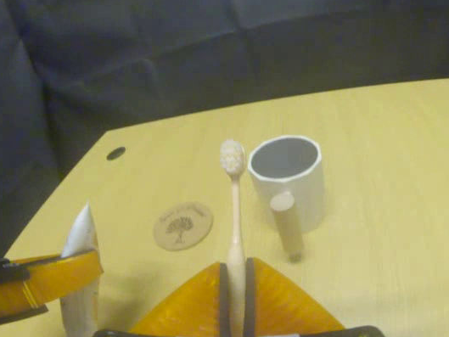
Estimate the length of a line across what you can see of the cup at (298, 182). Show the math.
Actual span ≈ 6.9 cm
Endpoints: (254, 186), (324, 181)
Span in the image = √((324 - 254)² + (186 - 181)²) = 70 px
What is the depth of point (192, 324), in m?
0.084
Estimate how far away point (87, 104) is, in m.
0.848
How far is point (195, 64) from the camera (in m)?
0.706
